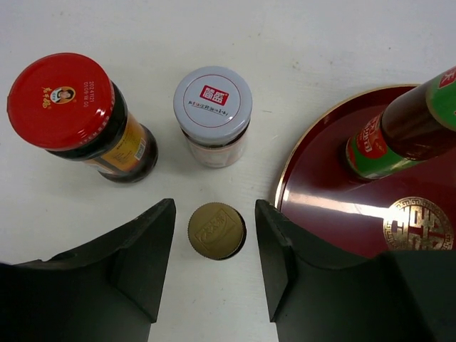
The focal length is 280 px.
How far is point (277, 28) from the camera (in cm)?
33.5
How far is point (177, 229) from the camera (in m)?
0.286
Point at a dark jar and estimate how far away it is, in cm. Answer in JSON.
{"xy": [72, 114], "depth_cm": 17.0}
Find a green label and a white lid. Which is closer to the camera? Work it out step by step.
Green label: pixel (371, 158), depth ≈ 23.9 cm
White lid: pixel (212, 97), depth ≈ 21.4 cm
Comparison: 21.4 < 23.9
Closer to the camera: white lid
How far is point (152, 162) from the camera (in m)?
0.287
